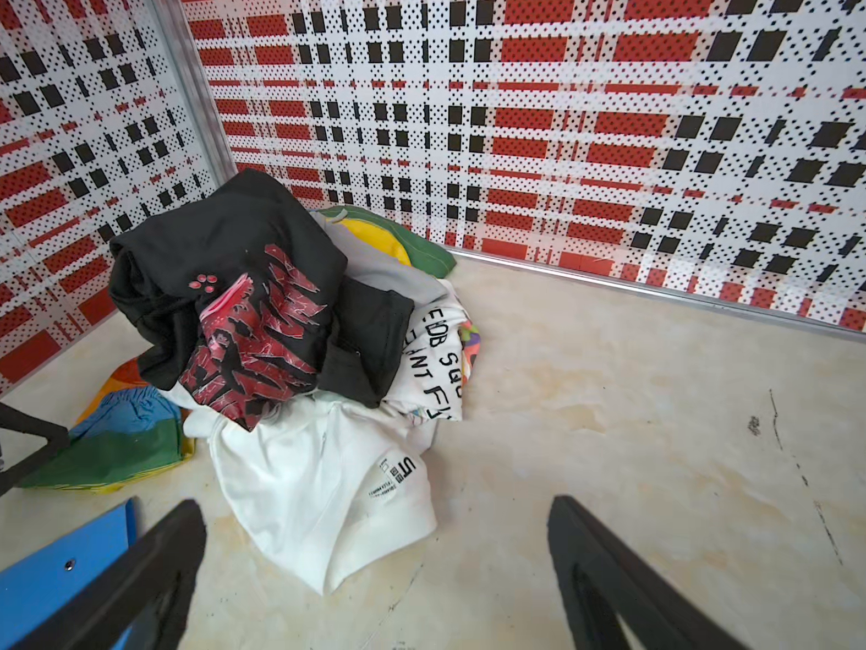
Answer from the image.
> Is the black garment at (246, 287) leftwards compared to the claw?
Yes
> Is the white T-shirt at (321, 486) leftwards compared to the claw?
Yes
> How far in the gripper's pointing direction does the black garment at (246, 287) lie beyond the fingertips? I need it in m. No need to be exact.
0.17 m
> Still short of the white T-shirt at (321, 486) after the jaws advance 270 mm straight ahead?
No
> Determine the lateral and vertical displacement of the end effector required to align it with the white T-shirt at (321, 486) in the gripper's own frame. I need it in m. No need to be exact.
0.04 m left, 0.15 m down
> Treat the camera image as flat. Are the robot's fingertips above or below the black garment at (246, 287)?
Below
